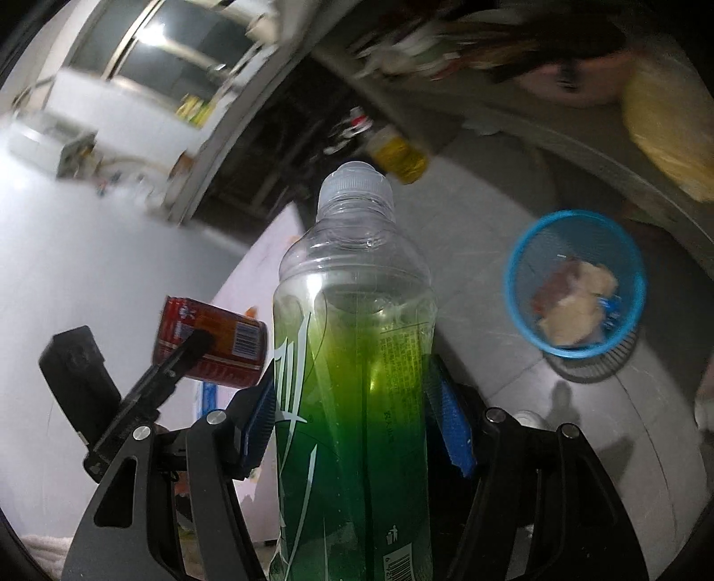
### If I'm looking through this camera, how far away is pixel x=134, y=270?
31.4 in

### Compute the depth of pixel x=268, y=216 in camera coordinates.
68.4 in

### Could you check if pixel x=500, y=424 is closer to the camera than 1 in?
no

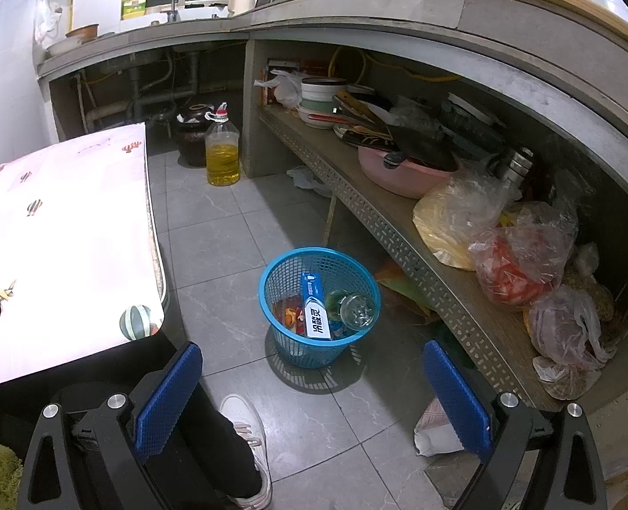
### If I'm looking through this camera, how far away is pixel x=454, y=323?
15.0 in

### Compute the depth of pixel x=338, y=205 in camera coordinates.
28.2 in

### Could you check if pixel x=286, y=207 is closer to the camera than 28 in?
no

